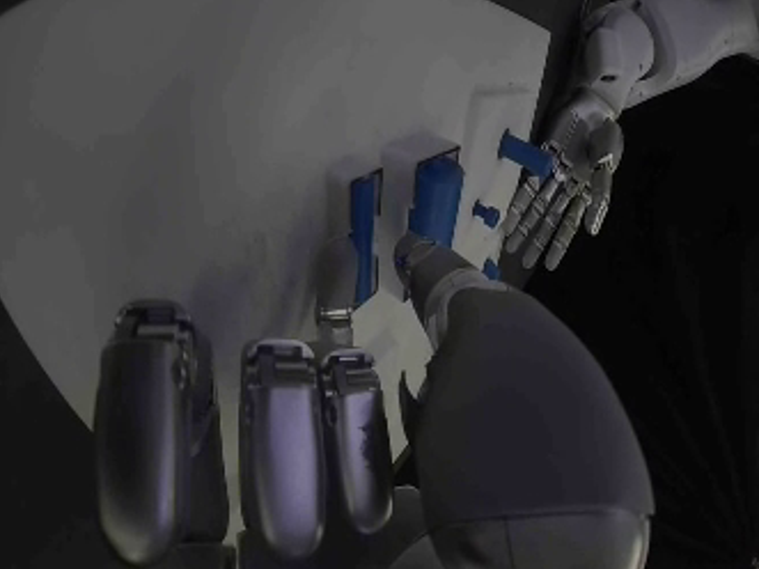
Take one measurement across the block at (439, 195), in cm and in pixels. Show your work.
Actual span ≈ 2.2 cm
Endpoints: (414, 192), (460, 199)
Span in pixels = √((460 - 414)² + (199 - 192)²) = 47 px
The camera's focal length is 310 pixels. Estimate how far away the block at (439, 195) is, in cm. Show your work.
Depth = focal length · actual span / span in pixels = 310 · 2.2 / 47 = 14.5 cm
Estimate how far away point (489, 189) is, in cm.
25.5
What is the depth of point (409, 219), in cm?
15.0
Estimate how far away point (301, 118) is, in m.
0.10
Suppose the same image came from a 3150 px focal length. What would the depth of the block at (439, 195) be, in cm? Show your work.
Depth = focal length · actual span / span in pixels = 3150 · 2.2 / 47 = 147.4 cm
